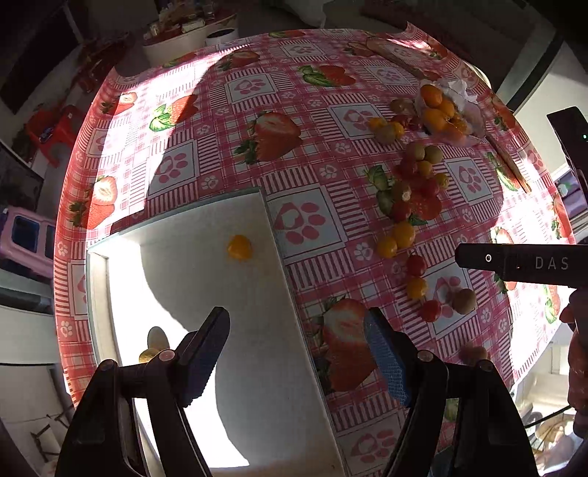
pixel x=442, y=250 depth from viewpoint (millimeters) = 211
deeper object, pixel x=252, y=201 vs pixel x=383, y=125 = pixel x=383, y=125
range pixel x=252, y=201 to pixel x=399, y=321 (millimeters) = 178
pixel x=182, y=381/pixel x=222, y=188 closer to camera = pixel x=182, y=381
